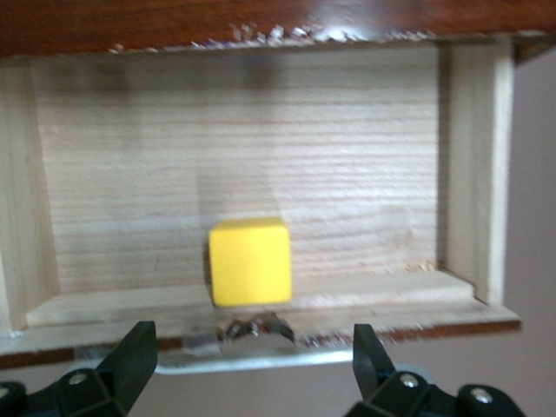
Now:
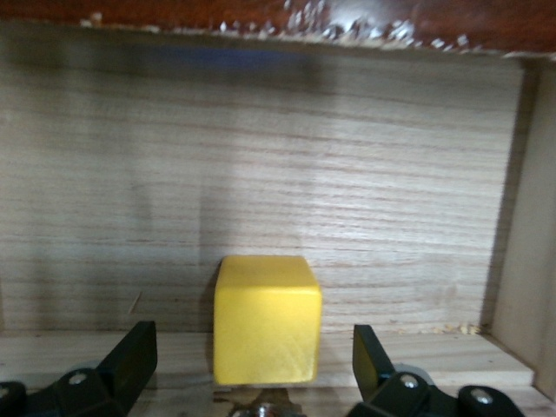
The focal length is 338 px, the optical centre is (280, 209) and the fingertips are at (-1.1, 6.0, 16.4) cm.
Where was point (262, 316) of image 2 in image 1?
[245, 251]
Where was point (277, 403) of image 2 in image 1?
[265, 319]
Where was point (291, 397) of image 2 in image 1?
[278, 315]
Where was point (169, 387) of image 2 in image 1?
[185, 313]
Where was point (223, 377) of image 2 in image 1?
[220, 300]
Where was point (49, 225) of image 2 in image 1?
[88, 207]
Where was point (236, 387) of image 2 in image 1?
[234, 309]
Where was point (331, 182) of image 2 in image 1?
[298, 154]
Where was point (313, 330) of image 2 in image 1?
[285, 260]
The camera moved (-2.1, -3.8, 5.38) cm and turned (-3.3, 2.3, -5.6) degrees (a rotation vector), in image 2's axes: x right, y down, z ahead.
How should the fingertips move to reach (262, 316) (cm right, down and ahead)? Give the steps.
Match in image 1: (245, 251)
Lens distortion: small
Without the rotation = (245, 251) rotated by (3.3, -2.3, 5.6) degrees = (228, 227)
Shift in y = 227 − 316 = -89 px
Pixels from centre = 227 − 209 = 18 px
Depth = (focal length × move down − pixels from centre × move ahead) / shift = (338 × (-3.8) − 18 × 5.38) / (-89) = (-1284.4 − 96.84) / (-89) = -1381.24 / (-89) = 15.5 cm
Right of the camera = (x − centre x) × depth / focal length = (262 − 280) × 15.5 / 338 = -0.8 cm
Down from the camera = (y − centre y) × depth / focal length = (316 − 209) × 15.5 / 338 = 4.9 cm
Offset = (right, down, depth) − fingertips = (-0.8, 4.9, 15.5) − (-1.1, 6.0, 16.4) = (0.3, -1.1, -0.9) cm
Between the fingers? maybe
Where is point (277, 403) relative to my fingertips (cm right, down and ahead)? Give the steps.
Match in image 1: (265, 319)
Lens distortion: small
Without the rotation = (265, 319) rotated by (3.3, -2.3, 5.6) degrees = (242, 296)
Shift in y = 296 − 403 = -107 px
Pixels from centre = 296 − 209 = 87 px
Depth = (focal length × move down − pixels from centre × move ahead) / shift = (338 × (-3.8) − 87 × 5.38) / (-107) = (-1284.4 − 468.06) / (-107) = -1752.46 / (-107) = 16.4 cm
Right of the camera = (x − centre x) × depth / focal length = (277 − 280) × 16.4 / 338 = -0.1 cm
Down from the camera = (y − centre y) × depth / focal length = (403 − 209) × 16.4 / 338 = 9.4 cm
Offset = (right, down, depth) − fingertips = (-0.1, 9.4, 16.4) − (-1.1, 6.0, 16.4) = (1.0, 3.4, 0.0) cm
Between the fingers? no
